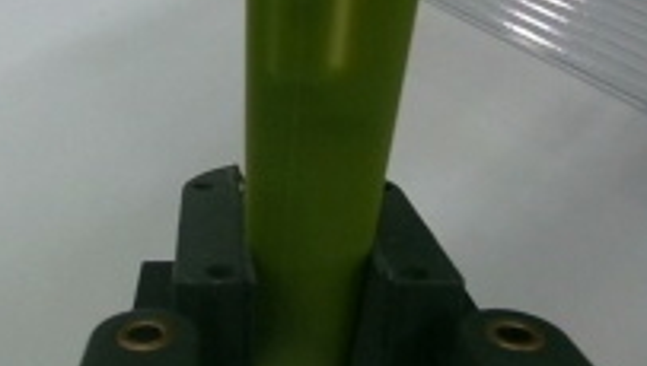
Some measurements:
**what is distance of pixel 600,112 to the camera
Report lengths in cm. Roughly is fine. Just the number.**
29

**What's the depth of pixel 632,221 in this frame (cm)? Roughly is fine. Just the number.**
26

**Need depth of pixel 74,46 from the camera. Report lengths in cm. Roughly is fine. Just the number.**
28

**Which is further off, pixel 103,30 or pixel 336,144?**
pixel 103,30

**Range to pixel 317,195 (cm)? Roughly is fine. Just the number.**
8

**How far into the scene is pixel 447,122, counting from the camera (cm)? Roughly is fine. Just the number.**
28

